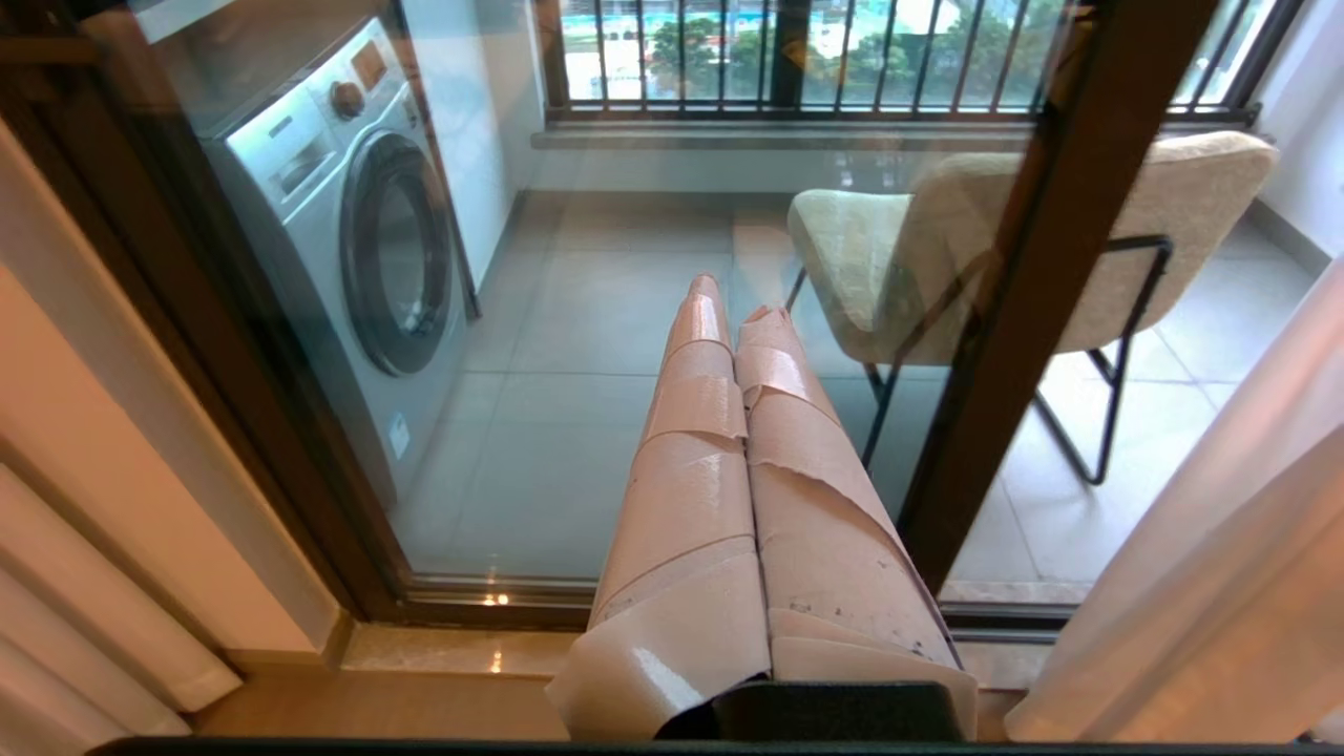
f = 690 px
> Estimate where the beige drape is relative to the camera in 3D, returning x, y, z in meters with axes x right, y down, z forward.
[0.646, 0.329, 0.829]
> Find the small white tag in the camera frame (x right, y down, z forward) and report its coordinates in meters.
[-0.416, 0.065, 1.040]
